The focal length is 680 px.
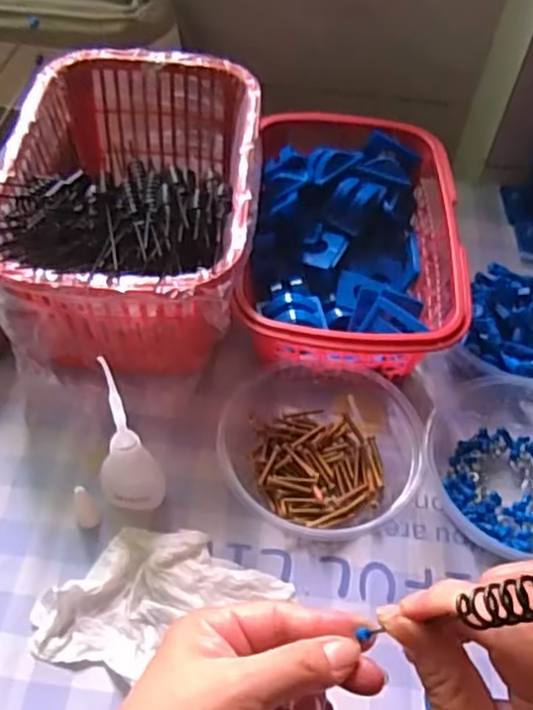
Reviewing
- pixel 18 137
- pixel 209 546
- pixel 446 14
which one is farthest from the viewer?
pixel 446 14

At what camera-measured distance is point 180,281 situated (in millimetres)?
364

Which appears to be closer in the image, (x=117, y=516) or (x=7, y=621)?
(x=7, y=621)

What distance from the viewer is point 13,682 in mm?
340

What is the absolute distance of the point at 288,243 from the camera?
1.613 ft

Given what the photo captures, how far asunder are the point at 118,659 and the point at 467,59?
562 mm

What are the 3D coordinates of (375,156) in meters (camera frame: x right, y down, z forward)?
(0.083, -0.150, 0.519)

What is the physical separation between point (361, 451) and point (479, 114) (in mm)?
386

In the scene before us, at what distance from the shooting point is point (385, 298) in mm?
464

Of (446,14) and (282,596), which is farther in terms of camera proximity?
(446,14)

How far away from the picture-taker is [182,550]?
374 millimetres

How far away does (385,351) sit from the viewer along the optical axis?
0.41 m

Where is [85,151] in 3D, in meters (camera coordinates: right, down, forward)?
(-0.141, -0.159, 0.534)

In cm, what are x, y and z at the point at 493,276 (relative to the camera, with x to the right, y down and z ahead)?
(16.1, -5.5, 48.3)

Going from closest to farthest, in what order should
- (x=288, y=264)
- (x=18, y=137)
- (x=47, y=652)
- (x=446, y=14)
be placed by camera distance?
(x=47, y=652) → (x=18, y=137) → (x=288, y=264) → (x=446, y=14)

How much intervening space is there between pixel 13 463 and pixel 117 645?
0.13 m

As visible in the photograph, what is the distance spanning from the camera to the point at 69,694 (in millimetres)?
339

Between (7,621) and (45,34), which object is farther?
(45,34)

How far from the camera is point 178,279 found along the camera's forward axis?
0.36 metres

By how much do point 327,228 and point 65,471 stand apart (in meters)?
0.25

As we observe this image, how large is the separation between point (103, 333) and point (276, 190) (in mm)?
170

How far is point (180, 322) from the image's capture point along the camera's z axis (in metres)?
0.41

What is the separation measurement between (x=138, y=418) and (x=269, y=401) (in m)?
0.09
